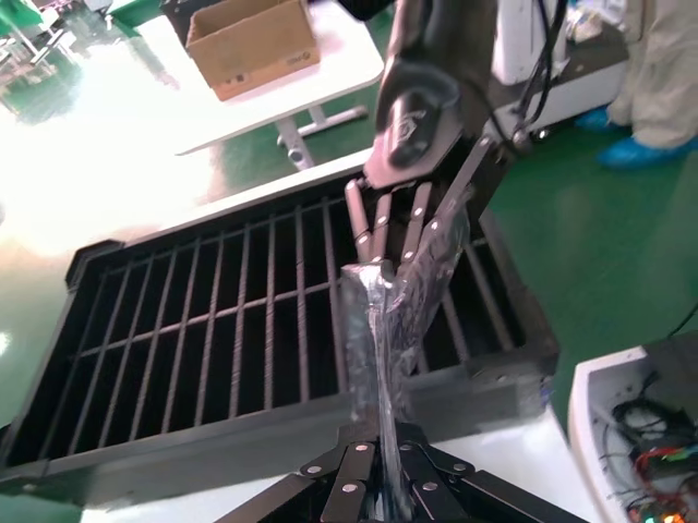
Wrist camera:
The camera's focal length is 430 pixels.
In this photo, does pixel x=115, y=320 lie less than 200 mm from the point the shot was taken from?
No
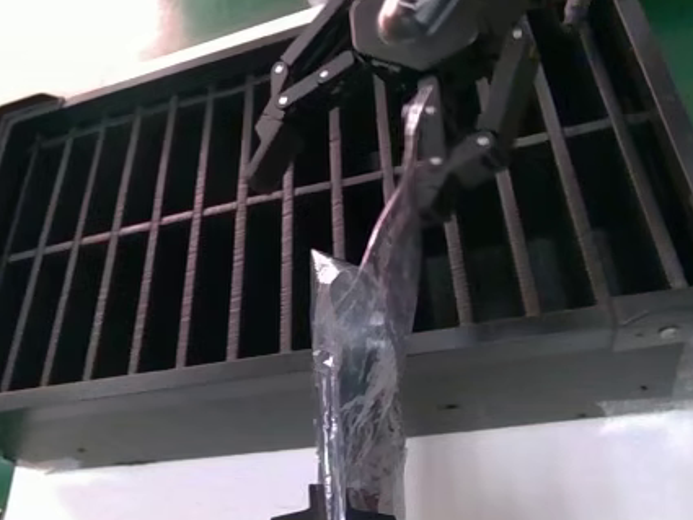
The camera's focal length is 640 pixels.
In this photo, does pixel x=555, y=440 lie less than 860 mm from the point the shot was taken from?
Yes
